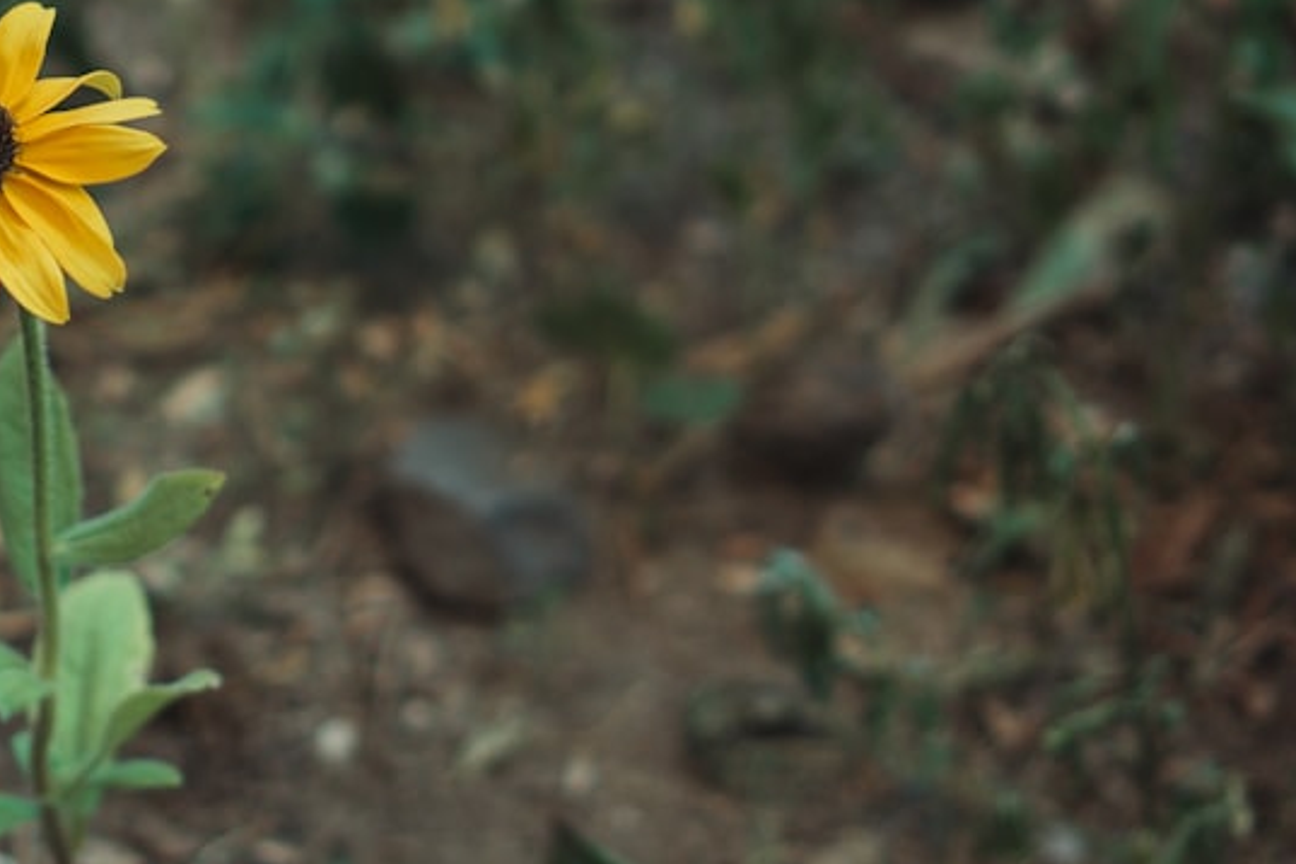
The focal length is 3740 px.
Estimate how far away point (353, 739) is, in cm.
100.2
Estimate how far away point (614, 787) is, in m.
0.980
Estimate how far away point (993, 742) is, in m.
0.968
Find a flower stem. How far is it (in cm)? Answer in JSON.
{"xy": [42, 756], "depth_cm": 78.0}
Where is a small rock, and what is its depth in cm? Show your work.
Location: (479, 520)
Edges: (392, 454), (568, 590)
Size in pixels = √((568 - 392)² + (590 - 454)²) = 222 px
Actual size ≈ 6.1 cm
Distance from the camera = focal length · actual size / size in pixels = 3740 · 6.1 / 222 = 102.8 cm
